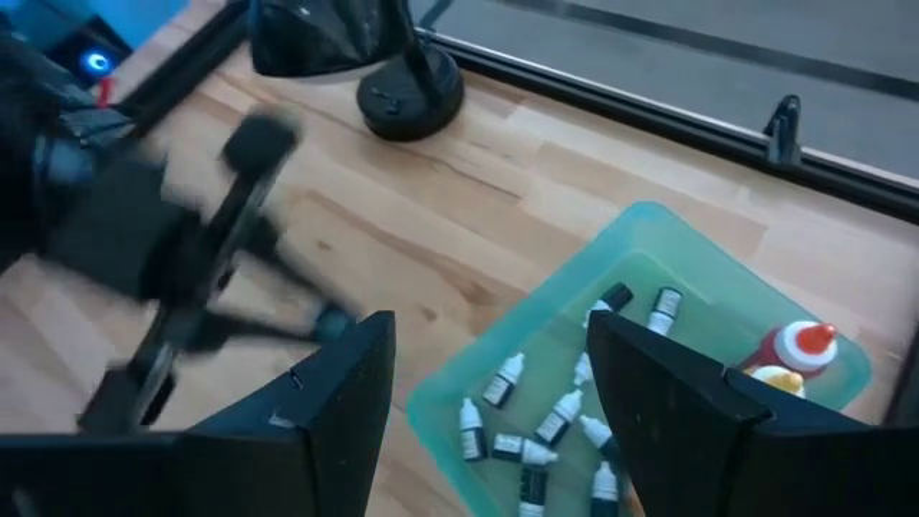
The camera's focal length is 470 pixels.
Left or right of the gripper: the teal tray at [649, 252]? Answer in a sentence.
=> The answer is right.
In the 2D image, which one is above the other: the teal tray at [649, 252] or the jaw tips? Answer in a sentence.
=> The teal tray at [649, 252] appears above the jaw tips in the 2D image.
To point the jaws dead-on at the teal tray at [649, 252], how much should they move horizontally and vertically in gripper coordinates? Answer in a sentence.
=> Go 16.1 cm right and 8.8 cm down.
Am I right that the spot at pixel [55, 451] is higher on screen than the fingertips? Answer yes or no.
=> No.
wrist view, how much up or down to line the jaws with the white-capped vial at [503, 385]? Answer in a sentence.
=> It's 18.0 cm down.
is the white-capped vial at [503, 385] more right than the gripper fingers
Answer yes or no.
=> Yes
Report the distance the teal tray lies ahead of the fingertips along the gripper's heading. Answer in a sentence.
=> That'd be 29.6 cm.
